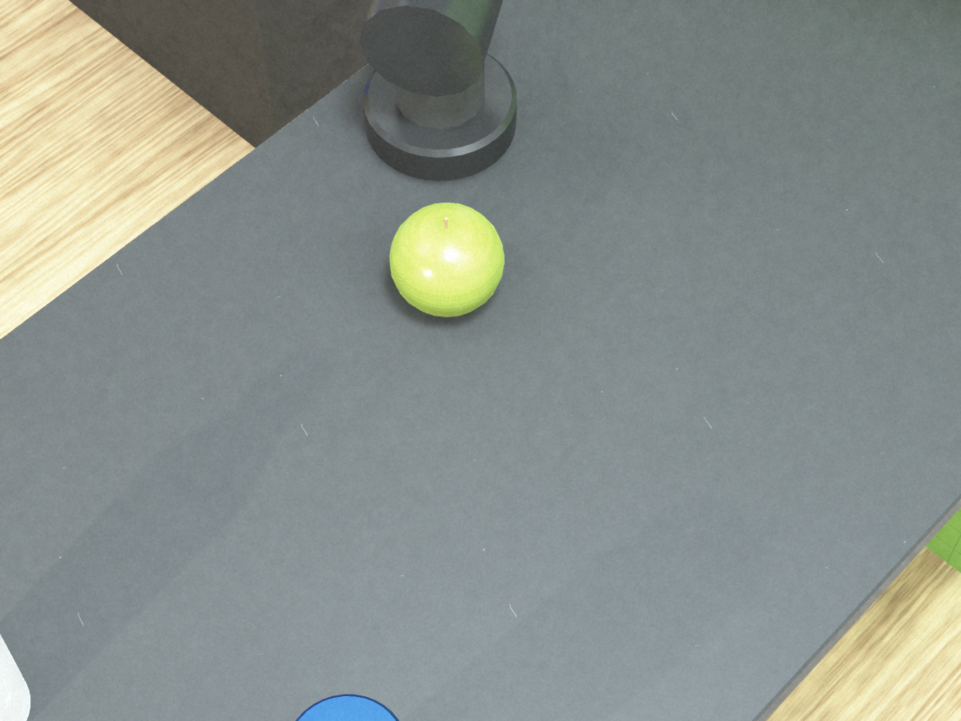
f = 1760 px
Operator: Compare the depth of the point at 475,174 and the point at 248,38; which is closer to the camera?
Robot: The point at 475,174 is closest.
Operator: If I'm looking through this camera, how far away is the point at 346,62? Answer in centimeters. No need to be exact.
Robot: The depth is 236 cm.
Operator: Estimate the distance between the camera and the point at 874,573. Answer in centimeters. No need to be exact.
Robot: It's roughly 114 cm from the lens.
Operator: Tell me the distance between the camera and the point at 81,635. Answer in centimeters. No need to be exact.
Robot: Its depth is about 111 cm.
